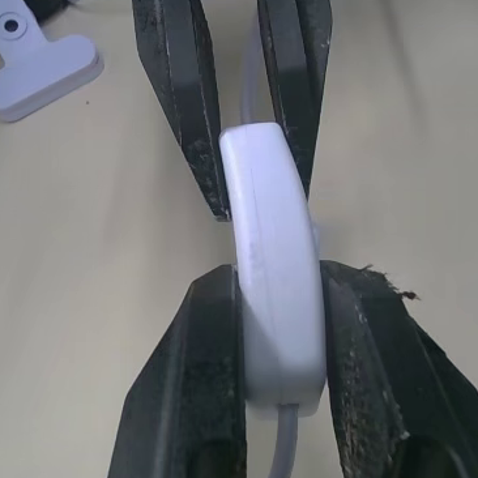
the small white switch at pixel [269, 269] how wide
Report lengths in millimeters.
Around 13 mm, I'd say.

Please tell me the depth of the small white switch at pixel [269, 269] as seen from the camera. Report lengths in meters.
About 0.083 m from the camera.

